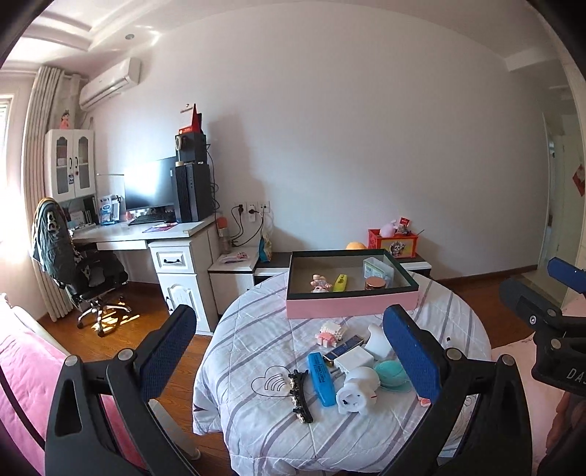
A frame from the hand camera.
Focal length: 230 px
Q1. Say the depth of the blue marker near column 321, row 377.
A: 1182 millimeters
B: 274 millimeters
C: 569 millimeters
D: 2455 millimeters
A1. B

Q2. What's the depth of the pig figurine near column 319, row 283 in this frame?
A: 495 millimeters
B: 778 millimeters
A2. A

Q3. Camera distance of the yellow highlighter near column 340, row 283?
A: 531 millimeters
B: 2523 millimeters
C: 243 millimeters
D: 1157 millimeters
A3. A

